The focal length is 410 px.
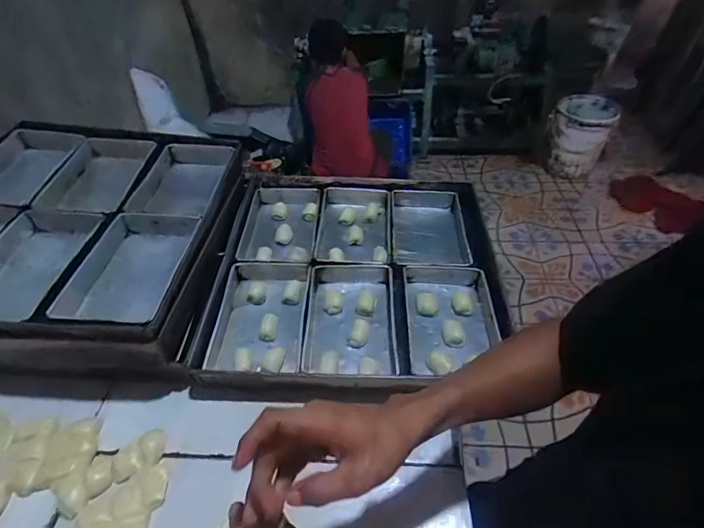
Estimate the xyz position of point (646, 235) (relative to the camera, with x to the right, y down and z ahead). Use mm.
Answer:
(1507, -146, 2140)

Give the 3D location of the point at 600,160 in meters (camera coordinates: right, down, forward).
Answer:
(1.419, -0.594, 2.375)

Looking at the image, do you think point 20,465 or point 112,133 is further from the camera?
point 112,133

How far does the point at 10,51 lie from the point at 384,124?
1843mm

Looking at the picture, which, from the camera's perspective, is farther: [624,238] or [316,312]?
[624,238]

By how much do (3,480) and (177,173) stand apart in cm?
55.8

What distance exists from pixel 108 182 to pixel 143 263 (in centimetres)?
31.8

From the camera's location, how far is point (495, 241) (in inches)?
84.99

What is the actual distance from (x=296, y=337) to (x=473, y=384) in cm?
34.3

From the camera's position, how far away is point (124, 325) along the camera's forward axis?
51.8 cm

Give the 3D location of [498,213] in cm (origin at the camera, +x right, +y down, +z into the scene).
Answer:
(80.3, -27.8, 228.6)

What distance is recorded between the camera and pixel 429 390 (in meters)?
0.392

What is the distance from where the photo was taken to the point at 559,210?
89.73 inches

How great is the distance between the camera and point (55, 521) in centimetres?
49.8

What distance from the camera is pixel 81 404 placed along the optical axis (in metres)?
0.601

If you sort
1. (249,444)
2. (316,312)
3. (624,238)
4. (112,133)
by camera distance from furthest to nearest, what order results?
1. (624,238)
2. (112,133)
3. (316,312)
4. (249,444)

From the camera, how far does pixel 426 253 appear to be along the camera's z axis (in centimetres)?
81.3

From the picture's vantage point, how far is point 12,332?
52.4cm

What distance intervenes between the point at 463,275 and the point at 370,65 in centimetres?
187.5

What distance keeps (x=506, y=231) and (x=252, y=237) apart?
5.565 ft

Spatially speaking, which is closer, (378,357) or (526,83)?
(378,357)

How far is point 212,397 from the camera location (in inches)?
23.83

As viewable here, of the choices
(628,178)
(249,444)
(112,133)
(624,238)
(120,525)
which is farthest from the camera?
(628,178)
